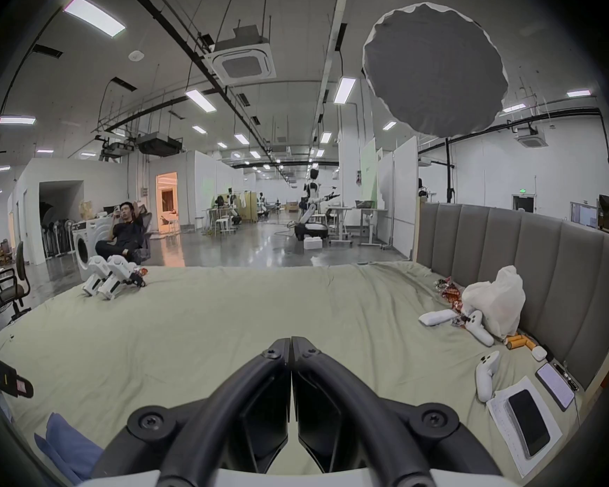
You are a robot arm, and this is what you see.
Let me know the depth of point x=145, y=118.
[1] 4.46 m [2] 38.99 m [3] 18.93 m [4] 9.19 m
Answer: 1
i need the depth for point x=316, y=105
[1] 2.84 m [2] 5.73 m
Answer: 2
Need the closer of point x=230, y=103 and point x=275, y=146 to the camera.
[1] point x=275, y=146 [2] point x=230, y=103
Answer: 2
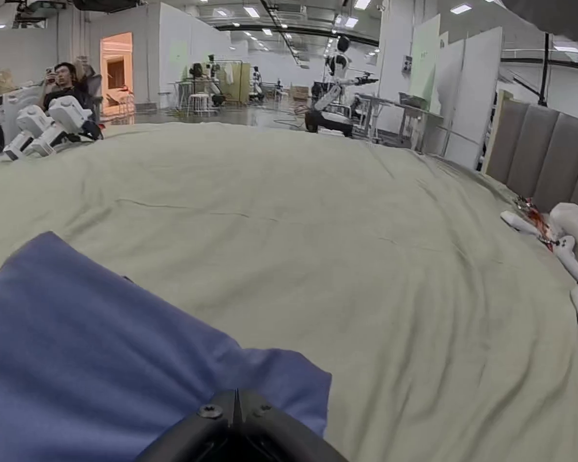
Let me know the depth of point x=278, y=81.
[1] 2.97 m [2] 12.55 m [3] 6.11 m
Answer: 3
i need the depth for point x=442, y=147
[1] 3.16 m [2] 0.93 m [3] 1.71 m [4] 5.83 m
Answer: 1
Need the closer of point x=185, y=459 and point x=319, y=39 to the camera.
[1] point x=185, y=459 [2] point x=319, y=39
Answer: 1
